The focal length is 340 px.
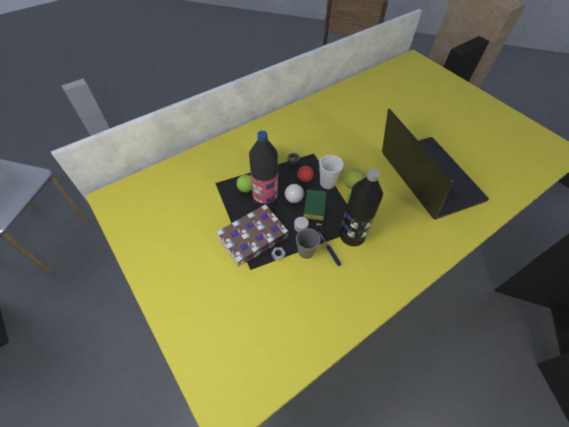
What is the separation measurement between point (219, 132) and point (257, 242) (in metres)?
0.60

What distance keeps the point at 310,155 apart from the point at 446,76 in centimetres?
90.0

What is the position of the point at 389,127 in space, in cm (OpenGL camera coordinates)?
(38.0, 30.9, -123.5)

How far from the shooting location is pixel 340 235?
114.7 centimetres

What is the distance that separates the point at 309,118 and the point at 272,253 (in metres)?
0.69

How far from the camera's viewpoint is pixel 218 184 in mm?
1273

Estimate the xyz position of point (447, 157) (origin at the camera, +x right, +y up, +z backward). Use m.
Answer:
(0.649, 0.225, -1.362)

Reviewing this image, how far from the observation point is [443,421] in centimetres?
162.5

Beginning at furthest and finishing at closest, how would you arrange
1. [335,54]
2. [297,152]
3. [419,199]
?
[335,54], [297,152], [419,199]

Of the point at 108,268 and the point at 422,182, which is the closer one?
the point at 422,182

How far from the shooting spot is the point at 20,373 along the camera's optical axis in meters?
1.71

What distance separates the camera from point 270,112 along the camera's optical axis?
156.2 centimetres

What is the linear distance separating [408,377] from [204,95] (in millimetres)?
1637

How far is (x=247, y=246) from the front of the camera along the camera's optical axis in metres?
1.08

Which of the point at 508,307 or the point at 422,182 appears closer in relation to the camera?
the point at 422,182

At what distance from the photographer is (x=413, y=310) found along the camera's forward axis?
1932mm

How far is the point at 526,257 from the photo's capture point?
2.14 meters
